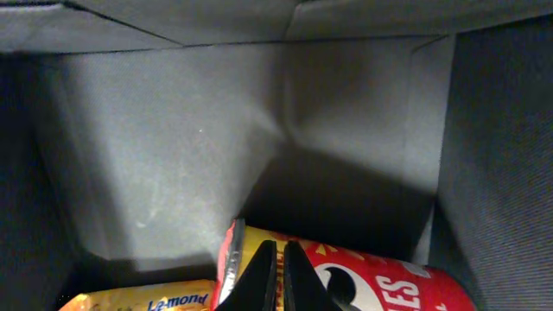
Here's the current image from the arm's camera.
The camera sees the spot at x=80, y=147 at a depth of 0.133 meters.
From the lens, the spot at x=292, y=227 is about 0.149 meters away.
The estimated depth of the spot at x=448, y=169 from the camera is 0.132 meters.
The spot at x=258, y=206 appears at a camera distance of 0.144 meters.
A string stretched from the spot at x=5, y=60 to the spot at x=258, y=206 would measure 0.125 meters.
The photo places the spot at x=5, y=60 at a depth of 0.115 meters.
